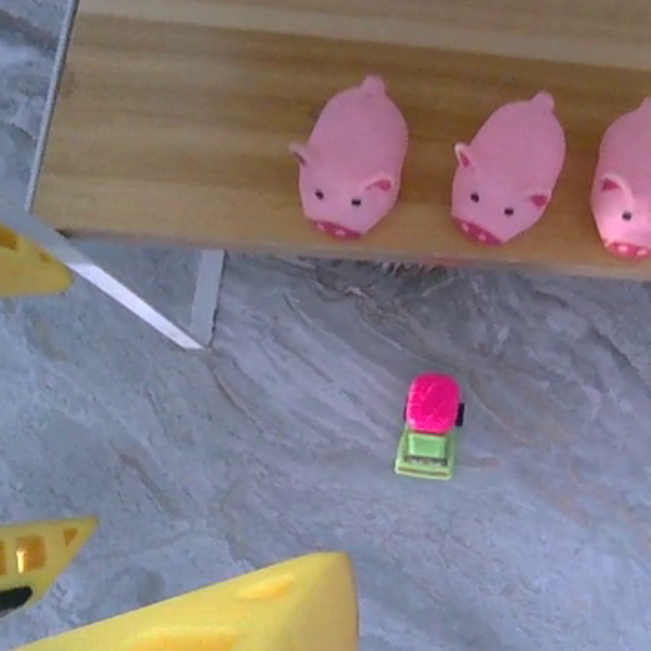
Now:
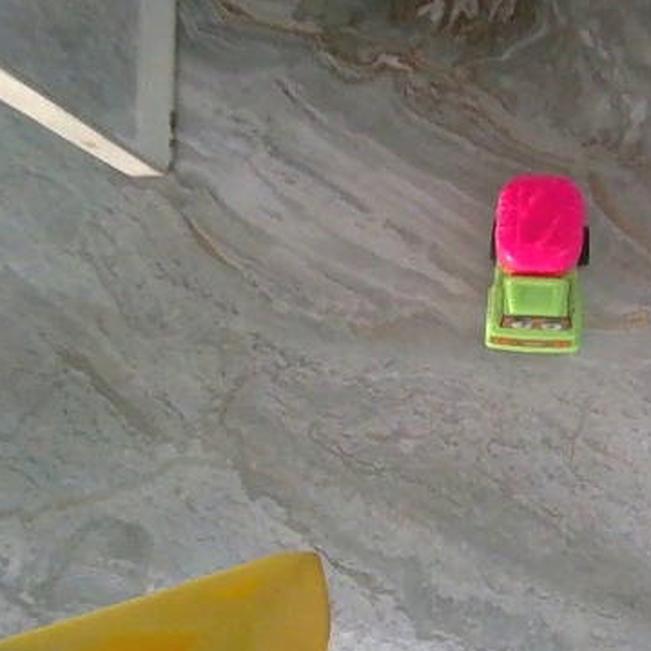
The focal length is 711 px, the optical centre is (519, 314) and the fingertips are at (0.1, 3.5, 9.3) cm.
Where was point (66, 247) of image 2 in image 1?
[135, 388]
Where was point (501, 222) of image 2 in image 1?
[411, 399]
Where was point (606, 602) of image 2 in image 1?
[455, 642]
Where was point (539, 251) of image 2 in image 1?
[431, 419]
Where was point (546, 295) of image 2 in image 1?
[433, 445]
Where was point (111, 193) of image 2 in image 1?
[169, 356]
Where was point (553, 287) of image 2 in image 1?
[438, 440]
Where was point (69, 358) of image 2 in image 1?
[127, 459]
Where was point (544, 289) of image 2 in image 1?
[432, 441]
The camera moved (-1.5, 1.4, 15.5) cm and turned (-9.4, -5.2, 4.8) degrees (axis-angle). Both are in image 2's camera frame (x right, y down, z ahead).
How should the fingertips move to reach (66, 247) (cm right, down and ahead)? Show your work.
Match in image 1: (135, 388)
Lens distortion: small
With the camera's turn undone = (135, 388) rotated by (9.4, 5.2, -4.8) degrees = (219, 298)
Shift in x = 219 - 66 = 153 px
Pixels from centre = 219 - 519 = -300 px
Depth = (focal length * move right - pixels from centre * move ahead) / shift = (711 * (-1.5) - (-300) * 15.5) / 153 = (-1066.5 - (-4650)) / 153 = 3583.5 / 153 = 23.4 cm
Right of the camera: about -15.1 cm
Down from the camera: about -2.2 cm
From the fingertips = (right, down, depth) - fingertips = (-15.1, -2.2, 23.4) - (0.1, 3.5, 9.3) = (-15.2, -5.7, 14.1) cm
Is that point where the fingertips would close? no
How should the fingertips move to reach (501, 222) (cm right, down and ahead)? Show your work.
Match in image 1: (411, 399)
Lens distortion: small
With the camera's turn undone = (411, 399) rotated by (9.4, 5.2, -4.8) degrees = (479, 288)
Shift in y = 288 - 222 = 66 px
Pixels from centre = 288 - 314 = -26 px
Depth = (focal length * move down - pixels from centre * move ahead) / shift = (711 * 1.4 - (-26) * 15.5) / 66 = (995.4 - (-403)) / 66 = 1398.4 / 66 = 21.2 cm
Right of the camera = (x - centre x) * depth / focal length = (501 - 519) * 21.2 / 711 = -0.5 cm
Down from the camera = (y - centre y) * depth / focal length = (222 - 314) * 21.2 / 711 = -2.7 cm
From the fingertips = (right, down, depth) - fingertips = (-0.5, -2.7, 21.2) - (0.1, 3.5, 9.3) = (-0.6, -6.2, 11.9) cm
Is that point where the fingertips would close? no
